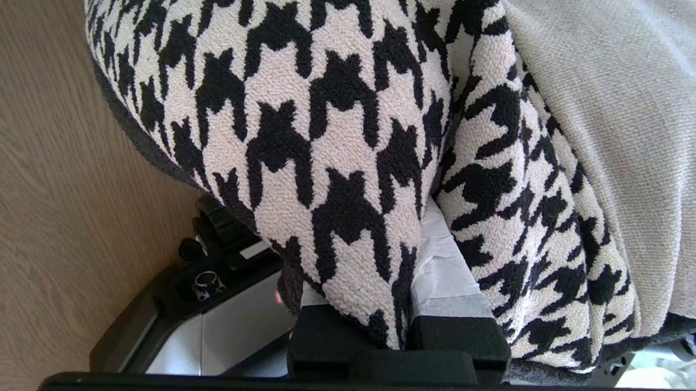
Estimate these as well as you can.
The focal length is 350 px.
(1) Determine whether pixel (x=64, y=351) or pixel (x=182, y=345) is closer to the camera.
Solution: pixel (x=182, y=345)
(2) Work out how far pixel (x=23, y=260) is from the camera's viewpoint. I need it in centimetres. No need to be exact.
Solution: 44cm
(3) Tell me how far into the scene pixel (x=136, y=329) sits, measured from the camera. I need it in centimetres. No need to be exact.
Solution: 31cm
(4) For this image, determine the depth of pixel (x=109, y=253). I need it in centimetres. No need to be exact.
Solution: 49cm
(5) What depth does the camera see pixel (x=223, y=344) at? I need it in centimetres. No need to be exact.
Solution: 33cm
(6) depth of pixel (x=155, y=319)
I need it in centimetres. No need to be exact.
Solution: 30cm
